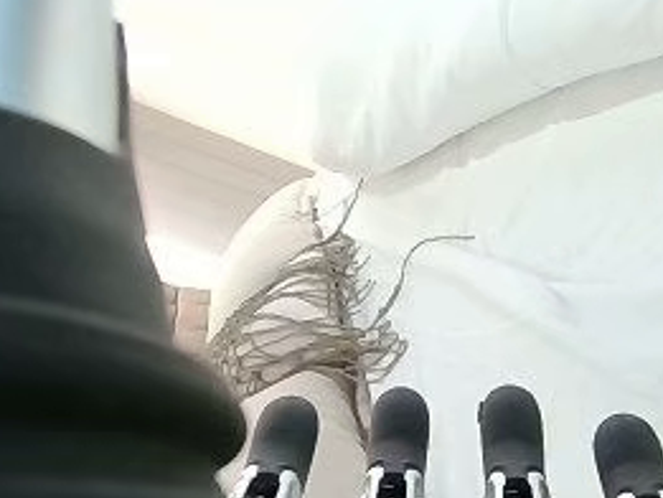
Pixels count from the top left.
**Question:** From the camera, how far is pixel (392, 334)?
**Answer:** 40.2 inches.

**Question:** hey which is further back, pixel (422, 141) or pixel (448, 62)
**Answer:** Pixel (422, 141).

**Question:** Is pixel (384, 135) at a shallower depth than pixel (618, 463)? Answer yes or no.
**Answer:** No.

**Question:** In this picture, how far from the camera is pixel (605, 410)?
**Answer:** 21.9 inches.

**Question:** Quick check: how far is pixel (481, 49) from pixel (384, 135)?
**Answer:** 12.0 inches.

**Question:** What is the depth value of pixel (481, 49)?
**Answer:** 31.0 inches.

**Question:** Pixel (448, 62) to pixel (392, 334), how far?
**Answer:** 14.0 inches.

